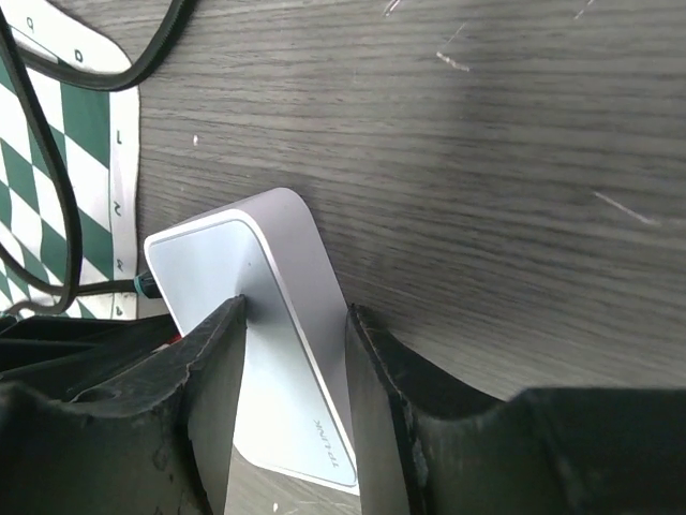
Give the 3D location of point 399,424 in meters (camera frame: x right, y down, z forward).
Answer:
(0.008, 0.023, 0.065)

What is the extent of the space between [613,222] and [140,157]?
0.17 meters

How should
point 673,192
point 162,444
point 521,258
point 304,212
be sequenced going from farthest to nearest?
point 304,212, point 521,258, point 673,192, point 162,444

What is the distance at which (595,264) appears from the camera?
4.20 inches

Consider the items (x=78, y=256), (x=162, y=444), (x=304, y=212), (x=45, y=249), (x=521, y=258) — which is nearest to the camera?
(x=162, y=444)

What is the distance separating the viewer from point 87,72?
180 millimetres

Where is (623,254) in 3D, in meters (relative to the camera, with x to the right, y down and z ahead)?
(0.059, -0.001, 0.103)

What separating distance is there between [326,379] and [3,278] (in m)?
0.36

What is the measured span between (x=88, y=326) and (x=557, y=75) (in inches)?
7.95

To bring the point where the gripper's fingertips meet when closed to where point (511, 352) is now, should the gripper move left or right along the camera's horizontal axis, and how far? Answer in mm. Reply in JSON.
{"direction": "right", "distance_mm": 61}

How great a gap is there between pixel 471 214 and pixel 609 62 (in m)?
0.04

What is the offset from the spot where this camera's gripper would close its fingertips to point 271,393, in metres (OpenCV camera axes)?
(-0.008, 0.029, 0.009)

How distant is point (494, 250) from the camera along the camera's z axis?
0.388ft

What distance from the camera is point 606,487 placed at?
32 millimetres

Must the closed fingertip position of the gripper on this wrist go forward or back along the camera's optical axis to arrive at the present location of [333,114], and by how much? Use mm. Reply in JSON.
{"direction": "back", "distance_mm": 21}

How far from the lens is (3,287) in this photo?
1.230 ft

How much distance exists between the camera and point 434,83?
4.30 inches

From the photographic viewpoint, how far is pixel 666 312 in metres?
0.10

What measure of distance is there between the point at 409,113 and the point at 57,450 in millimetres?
102

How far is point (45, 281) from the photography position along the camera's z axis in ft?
0.99

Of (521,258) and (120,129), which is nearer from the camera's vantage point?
(521,258)

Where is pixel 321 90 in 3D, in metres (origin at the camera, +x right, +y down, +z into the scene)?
(-0.006, -0.045, 0.126)

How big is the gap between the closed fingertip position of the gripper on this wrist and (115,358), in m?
0.09

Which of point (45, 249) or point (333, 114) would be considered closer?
point (333, 114)

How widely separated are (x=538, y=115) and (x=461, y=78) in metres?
0.02

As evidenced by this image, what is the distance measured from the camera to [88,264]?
0.25 metres

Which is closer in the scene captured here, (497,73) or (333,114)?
(497,73)
